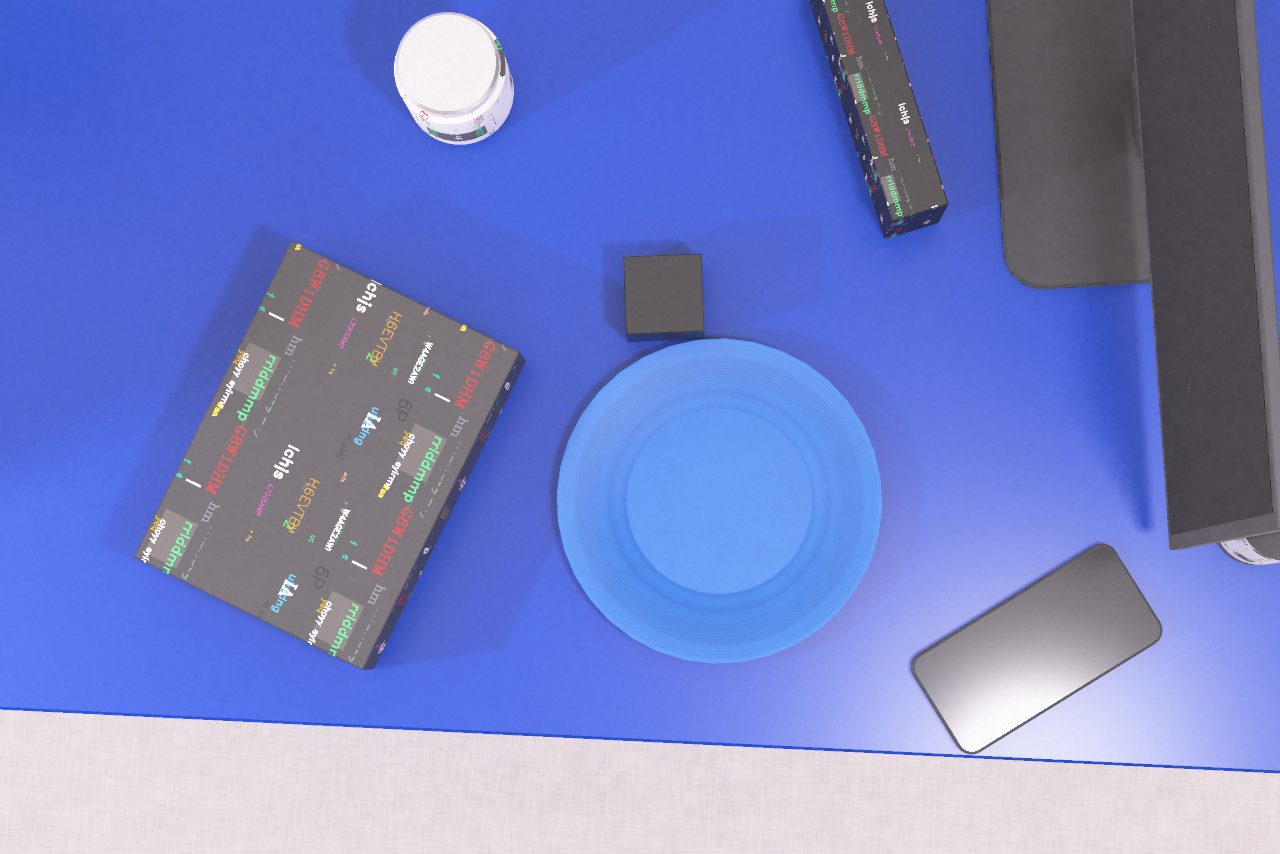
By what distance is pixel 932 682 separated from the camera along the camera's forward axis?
6.342 feet

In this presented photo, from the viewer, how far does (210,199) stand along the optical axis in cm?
197.5

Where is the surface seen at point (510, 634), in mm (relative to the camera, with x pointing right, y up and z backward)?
(-85, -136, -1950)

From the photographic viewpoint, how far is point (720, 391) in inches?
76.75

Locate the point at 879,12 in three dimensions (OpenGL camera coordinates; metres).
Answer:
(0.151, 0.262, -1.883)

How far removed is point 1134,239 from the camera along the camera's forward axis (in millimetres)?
1948

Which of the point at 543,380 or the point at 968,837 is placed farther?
the point at 968,837

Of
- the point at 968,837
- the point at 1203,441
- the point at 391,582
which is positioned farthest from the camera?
the point at 968,837

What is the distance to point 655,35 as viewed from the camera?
6.481 feet

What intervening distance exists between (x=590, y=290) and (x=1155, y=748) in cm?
47.4

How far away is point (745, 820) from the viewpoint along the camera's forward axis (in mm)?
2870

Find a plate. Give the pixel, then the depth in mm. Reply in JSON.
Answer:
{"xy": [719, 501], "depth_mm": 1949}

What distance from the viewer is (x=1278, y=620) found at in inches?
76.33

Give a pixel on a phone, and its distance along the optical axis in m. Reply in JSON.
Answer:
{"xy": [1036, 649], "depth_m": 1.933}

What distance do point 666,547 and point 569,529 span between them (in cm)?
6.5

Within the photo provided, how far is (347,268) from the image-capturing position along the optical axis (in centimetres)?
190.2

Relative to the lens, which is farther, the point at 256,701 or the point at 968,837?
the point at 968,837

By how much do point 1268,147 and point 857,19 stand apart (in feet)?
0.970

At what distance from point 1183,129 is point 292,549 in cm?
61.4
